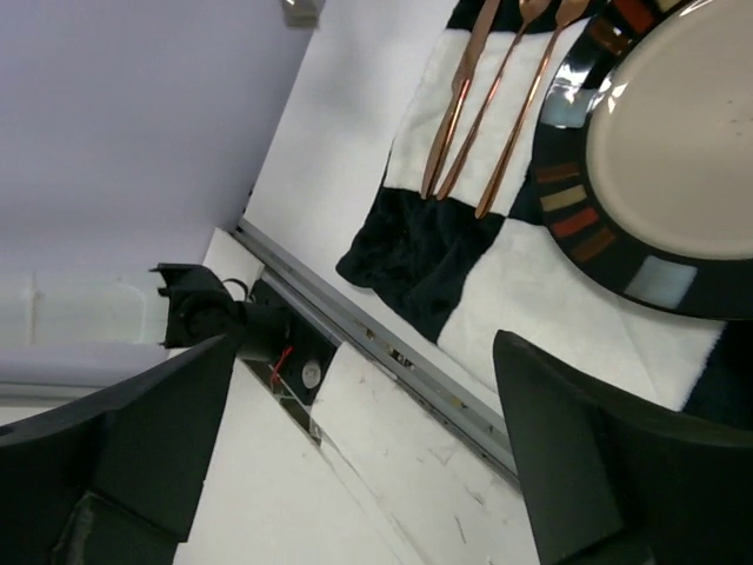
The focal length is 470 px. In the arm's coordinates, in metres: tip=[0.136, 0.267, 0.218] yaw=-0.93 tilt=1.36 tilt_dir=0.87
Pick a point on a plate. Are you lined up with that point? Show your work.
Plate: pixel (641, 165)
Where the gripper would land, going straight down: (602, 399)
Offset right in the picture ≈ 0.051 m
Offset up in the picture ≈ 0.129 m
Picture right, in the arm's axes = (cos(yaw), sin(yaw)) = (cos(-0.93), sin(-0.93)) = (0.598, -0.802)
Picture up, in the arm's axes = (-sin(yaw), cos(yaw)) = (0.802, 0.598)
Move = offset right × picture right + offset up × picture up = 0.051 × (0.598, -0.802) + 0.129 × (0.802, 0.598) = (0.134, 0.036) m
Goal = tip + move = (0.136, 0.267) + (0.134, 0.036) = (0.270, 0.303) m
Length of the move = √(0.134² + 0.036²) = 0.139 m
Lined up (within 0.02 m)? 0.139 ≥ 0.02, so no
